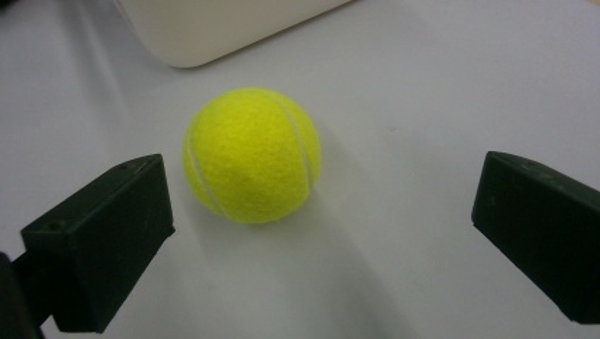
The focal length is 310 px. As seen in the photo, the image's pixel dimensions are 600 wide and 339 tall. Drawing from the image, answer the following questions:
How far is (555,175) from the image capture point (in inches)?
2.84

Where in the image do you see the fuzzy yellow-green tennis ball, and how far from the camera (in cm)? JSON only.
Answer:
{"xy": [251, 154], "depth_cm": 12.6}

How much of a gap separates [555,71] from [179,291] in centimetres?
30.0

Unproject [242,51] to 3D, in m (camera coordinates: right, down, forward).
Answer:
(-0.048, -0.099, 0.258)

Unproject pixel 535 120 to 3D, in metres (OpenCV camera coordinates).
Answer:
(0.160, -0.033, 0.207)

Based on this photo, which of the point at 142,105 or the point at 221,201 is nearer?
the point at 221,201

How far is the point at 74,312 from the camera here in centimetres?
6.0

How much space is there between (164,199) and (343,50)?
0.214 metres

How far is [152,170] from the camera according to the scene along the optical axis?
3.21 inches

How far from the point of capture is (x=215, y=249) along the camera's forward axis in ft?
0.544

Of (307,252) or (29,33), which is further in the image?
(29,33)

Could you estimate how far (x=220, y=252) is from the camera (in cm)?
16.5

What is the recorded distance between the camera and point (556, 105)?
0.702ft

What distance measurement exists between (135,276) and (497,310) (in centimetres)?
15.5

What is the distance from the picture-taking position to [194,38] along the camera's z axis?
22.1 cm

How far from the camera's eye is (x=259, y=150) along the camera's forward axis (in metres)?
0.127

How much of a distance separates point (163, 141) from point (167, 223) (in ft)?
0.442
